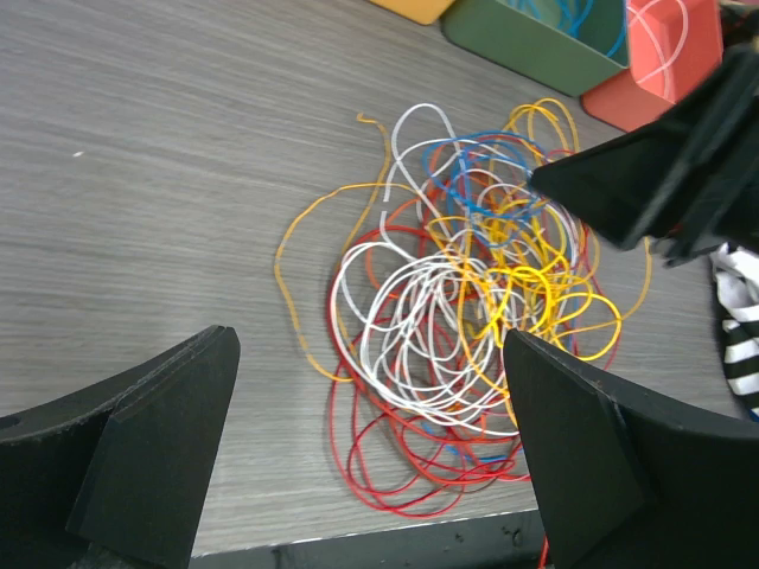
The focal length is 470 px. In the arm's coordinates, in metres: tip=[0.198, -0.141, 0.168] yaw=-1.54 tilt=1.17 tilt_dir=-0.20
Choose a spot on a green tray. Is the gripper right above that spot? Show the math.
Green tray: at (499, 32)
Going straight down, the gripper lands at: (249, 369)
Gap right in the picture ≈ 0.182 m
Gap up in the picture ≈ 0.286 m
Picture right, in the arm's axes = (cos(yaw), sin(yaw)) = (cos(-1.54), sin(-1.54)) = (0.031, -1.000)
Picture up, in the arm's axes = (-sin(yaw), cos(yaw)) = (1.000, 0.031)
Move = gap right × picture right + gap up × picture up = 0.182 × (0.031, -1.000) + 0.286 × (1.000, 0.031) = (0.292, -0.173) m
New position = tip + move = (0.198, -0.141) + (0.292, -0.173) = (0.490, -0.314) m
Length of the move = √(0.292² + (-0.173)²) = 0.339 m
Lined up (within 0.02 m)? 0.339 ≥ 0.02, so no
